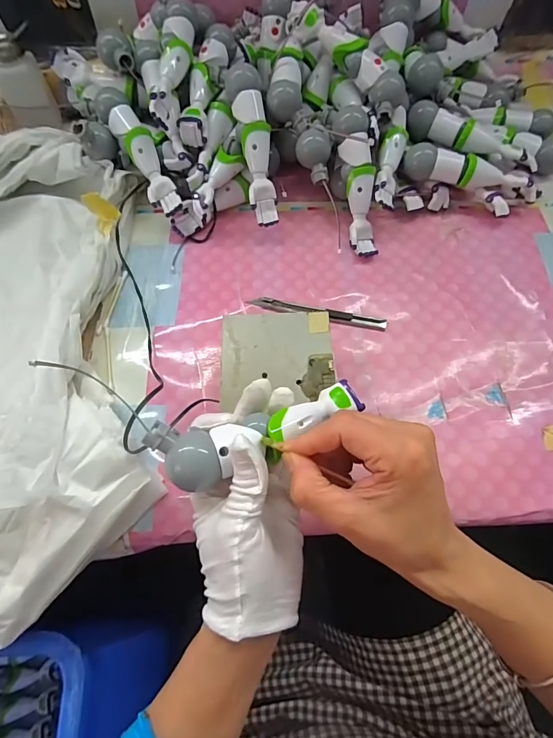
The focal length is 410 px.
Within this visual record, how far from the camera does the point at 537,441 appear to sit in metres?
0.351

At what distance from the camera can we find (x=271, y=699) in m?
0.419

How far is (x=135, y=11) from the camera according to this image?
1.741 ft

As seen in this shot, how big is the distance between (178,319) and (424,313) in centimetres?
24.8

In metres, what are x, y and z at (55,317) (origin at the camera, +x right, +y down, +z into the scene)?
(-0.199, -0.046, 0.369)

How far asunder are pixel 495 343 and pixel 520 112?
13.00 inches

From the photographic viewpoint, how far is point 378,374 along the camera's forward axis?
15.28 inches

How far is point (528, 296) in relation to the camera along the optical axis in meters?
0.418

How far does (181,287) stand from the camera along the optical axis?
1.431 feet

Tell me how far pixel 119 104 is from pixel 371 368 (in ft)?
1.263

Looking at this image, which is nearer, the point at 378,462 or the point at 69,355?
the point at 378,462

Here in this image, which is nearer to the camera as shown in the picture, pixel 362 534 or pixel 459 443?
pixel 362 534

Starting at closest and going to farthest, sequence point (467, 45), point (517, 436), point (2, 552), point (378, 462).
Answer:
1. point (378, 462)
2. point (2, 552)
3. point (517, 436)
4. point (467, 45)

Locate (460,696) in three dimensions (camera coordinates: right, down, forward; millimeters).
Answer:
(166, 296, 372)

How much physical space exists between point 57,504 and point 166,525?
8.4 centimetres

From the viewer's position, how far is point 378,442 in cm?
21.8

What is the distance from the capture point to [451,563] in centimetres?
22.7

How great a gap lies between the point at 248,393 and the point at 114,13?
0.569 metres

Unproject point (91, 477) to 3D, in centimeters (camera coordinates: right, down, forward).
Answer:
(-14.4, 8.5, 32.1)

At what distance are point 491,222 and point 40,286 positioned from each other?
0.505 m

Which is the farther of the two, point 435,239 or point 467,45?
point 467,45

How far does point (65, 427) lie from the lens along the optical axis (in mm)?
333

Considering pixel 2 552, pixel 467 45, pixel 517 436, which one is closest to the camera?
pixel 2 552
